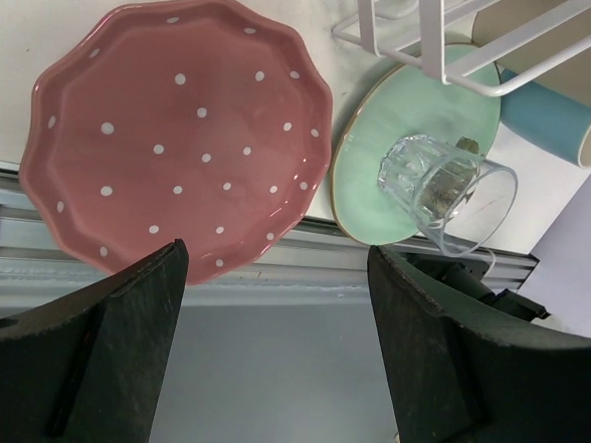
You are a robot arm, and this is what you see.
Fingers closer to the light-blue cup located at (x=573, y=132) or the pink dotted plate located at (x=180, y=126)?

the pink dotted plate

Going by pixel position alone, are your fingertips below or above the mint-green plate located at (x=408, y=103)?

below

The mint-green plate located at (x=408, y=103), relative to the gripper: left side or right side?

right

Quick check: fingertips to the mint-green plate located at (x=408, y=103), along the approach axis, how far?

19.9 centimeters

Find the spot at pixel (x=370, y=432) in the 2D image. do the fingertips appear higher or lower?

higher

